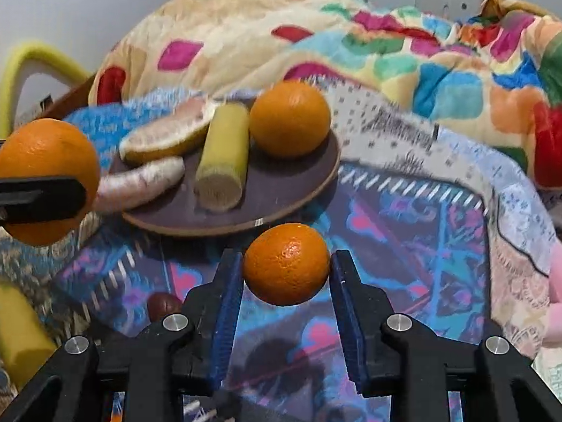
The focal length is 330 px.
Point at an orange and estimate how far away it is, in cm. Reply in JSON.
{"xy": [285, 264], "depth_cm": 11.0}
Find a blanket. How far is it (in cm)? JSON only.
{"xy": [526, 85], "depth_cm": 43.8}
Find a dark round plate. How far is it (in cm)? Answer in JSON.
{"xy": [279, 186], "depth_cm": 24.5}
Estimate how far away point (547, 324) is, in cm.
26.8
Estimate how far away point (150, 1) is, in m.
1.56
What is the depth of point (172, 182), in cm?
23.4
